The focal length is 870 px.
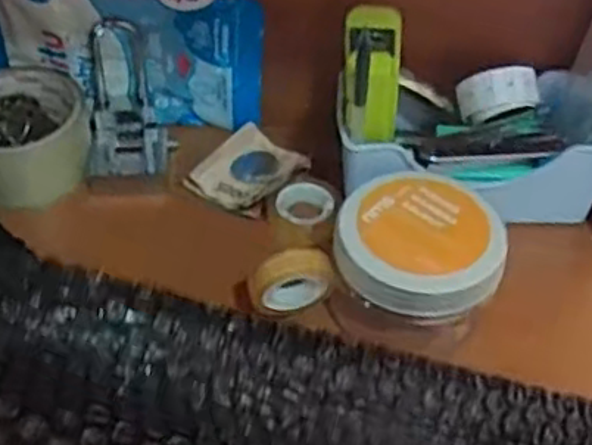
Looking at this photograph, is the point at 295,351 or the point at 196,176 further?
the point at 196,176

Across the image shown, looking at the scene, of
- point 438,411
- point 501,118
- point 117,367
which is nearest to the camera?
point 117,367

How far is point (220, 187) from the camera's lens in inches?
22.28

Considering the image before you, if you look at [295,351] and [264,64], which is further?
[264,64]

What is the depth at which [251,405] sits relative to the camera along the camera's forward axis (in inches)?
14.31

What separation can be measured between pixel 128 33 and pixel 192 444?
1.023ft

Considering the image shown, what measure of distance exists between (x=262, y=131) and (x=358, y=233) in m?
0.160

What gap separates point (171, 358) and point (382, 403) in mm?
95

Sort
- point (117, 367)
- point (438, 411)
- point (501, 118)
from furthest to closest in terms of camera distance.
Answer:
1. point (501, 118)
2. point (438, 411)
3. point (117, 367)

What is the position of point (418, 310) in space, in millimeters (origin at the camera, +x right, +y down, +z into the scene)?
(63, 45, 450)

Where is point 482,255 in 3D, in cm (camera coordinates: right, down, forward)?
(9.5, 1.7, 45.1)

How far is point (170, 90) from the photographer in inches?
23.04

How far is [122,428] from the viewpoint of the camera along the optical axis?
1.000 feet

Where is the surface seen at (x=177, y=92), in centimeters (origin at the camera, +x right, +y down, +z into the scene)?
(-8.0, -8.8, 58.6)

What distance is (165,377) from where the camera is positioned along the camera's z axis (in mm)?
357

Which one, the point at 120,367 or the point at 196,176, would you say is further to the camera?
the point at 196,176

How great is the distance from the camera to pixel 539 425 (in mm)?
400

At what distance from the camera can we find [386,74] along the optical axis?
475 mm

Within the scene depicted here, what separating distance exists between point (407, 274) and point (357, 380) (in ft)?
0.263

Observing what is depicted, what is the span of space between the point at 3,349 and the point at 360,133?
0.239 m

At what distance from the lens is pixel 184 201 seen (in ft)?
1.839

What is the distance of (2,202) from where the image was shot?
53.1cm
